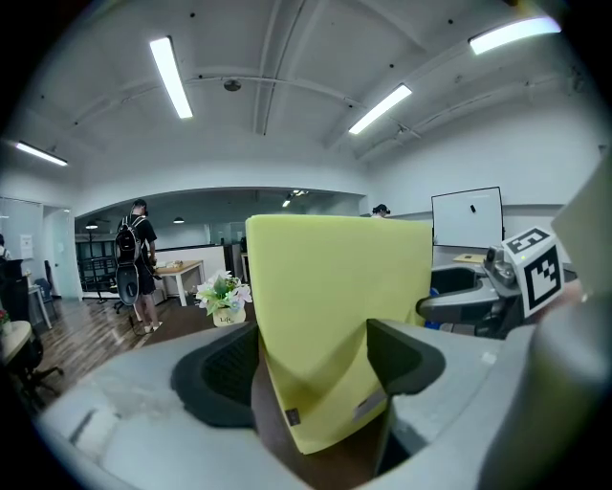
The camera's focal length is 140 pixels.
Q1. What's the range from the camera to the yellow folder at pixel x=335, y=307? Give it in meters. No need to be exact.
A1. 0.1 m.

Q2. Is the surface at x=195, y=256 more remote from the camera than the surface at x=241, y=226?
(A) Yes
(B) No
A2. (B) No

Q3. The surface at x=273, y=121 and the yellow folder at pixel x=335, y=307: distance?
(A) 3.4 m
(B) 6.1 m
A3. (A) 3.4 m

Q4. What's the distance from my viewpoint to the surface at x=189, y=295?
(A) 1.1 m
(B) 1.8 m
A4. (B) 1.8 m

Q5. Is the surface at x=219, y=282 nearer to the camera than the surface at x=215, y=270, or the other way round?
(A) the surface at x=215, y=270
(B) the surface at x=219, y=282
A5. (B) the surface at x=219, y=282

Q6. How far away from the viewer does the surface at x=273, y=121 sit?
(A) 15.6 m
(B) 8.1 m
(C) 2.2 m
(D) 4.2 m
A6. (C) 2.2 m

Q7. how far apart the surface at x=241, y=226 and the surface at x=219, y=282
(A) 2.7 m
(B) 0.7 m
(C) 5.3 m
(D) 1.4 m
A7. (C) 5.3 m

